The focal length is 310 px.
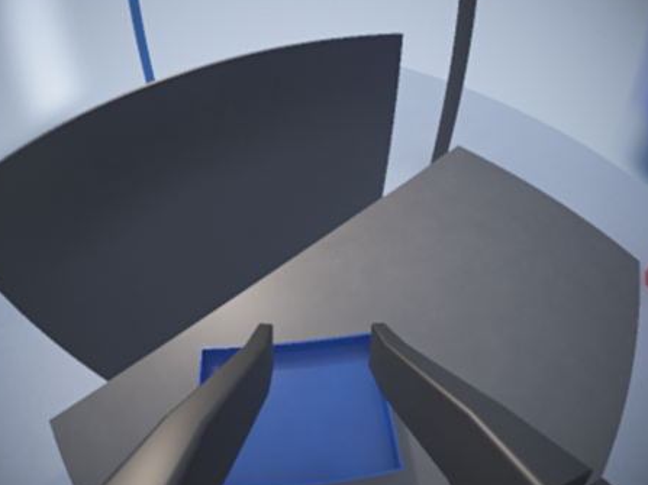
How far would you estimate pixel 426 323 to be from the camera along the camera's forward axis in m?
0.502

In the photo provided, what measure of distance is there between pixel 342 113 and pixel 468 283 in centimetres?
61.9

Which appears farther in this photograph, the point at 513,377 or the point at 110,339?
the point at 110,339

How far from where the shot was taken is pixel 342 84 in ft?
2.676

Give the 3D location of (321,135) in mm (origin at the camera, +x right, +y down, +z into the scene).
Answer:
(-6, -318, 875)

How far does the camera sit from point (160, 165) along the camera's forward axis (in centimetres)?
56.7

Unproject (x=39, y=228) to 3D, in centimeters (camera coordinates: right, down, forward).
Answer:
(-55.0, -2.7, 41.6)

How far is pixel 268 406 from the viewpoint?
15.72 inches

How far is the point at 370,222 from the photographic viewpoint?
2.216 ft

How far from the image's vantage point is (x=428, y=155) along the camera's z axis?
232.0 cm

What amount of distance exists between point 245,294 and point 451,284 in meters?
0.389

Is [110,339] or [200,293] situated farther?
[200,293]

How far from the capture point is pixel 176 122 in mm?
540

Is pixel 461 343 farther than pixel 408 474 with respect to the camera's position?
Yes

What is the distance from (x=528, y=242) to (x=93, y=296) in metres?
1.061

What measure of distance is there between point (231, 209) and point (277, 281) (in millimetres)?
318

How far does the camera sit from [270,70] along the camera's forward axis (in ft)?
2.054

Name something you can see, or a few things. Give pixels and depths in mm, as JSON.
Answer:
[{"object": "tray", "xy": [313, 417], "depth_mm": 390}]
